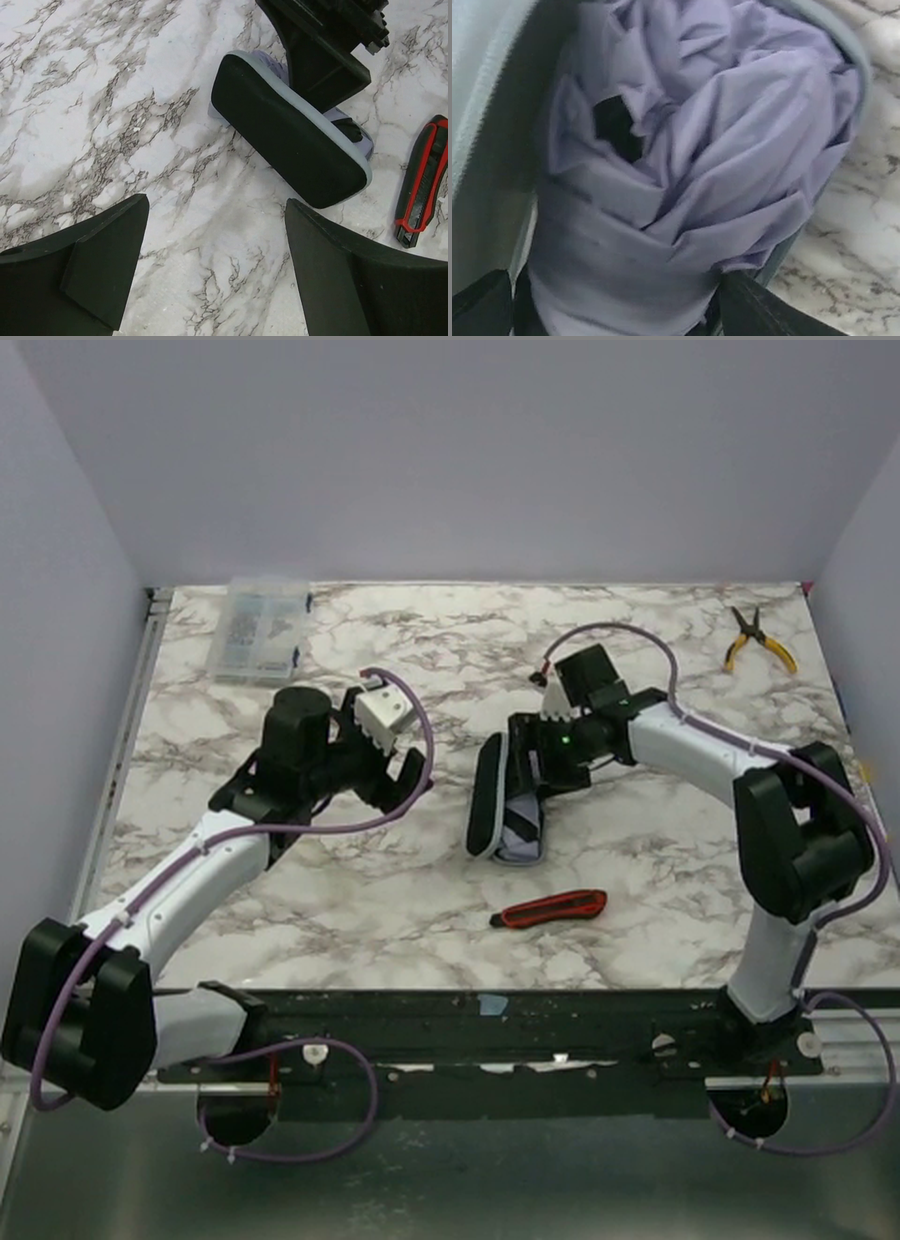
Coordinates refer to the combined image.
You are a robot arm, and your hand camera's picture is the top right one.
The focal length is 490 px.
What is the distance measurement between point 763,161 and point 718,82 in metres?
0.021

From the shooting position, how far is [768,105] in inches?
4.60

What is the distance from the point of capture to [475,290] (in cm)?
11.9

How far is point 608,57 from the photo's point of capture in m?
0.121

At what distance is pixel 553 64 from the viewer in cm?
12.6

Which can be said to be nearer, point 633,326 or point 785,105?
point 785,105

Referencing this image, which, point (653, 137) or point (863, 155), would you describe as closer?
point (653, 137)

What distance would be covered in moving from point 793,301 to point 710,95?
9.5 centimetres

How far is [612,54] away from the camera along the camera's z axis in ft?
0.400

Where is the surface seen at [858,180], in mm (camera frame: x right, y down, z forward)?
(55, 4, 154)

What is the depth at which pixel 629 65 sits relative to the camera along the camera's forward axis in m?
0.121

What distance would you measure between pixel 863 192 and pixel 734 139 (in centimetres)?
5.9

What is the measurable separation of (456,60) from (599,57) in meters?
0.039

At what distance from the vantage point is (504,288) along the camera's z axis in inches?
5.21

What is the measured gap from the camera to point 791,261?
6.77 inches

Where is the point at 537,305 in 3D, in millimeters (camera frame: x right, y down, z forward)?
(-44, 43, 148)

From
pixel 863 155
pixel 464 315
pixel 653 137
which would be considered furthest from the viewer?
pixel 863 155
